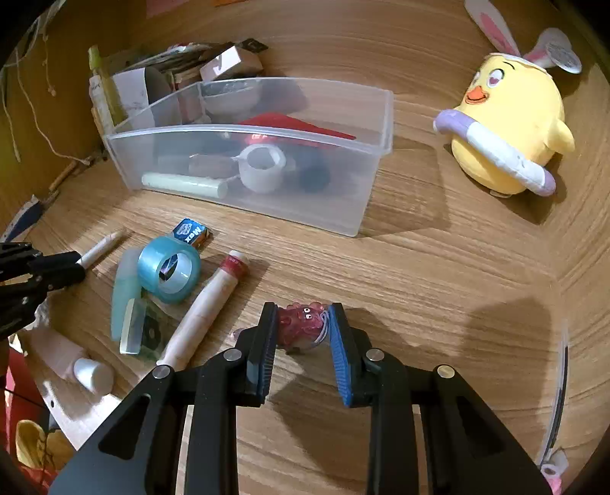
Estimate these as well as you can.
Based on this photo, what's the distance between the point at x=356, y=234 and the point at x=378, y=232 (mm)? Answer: The distance is about 18 mm.
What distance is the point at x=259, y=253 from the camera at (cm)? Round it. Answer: 16 cm.
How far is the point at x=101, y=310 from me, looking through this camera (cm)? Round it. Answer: It's about 13 cm away.
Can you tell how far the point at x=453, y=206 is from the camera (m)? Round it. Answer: The depth is 0.19 m.
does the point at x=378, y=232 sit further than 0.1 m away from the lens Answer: Yes
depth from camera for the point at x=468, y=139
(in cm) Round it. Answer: 16 cm, roughly.
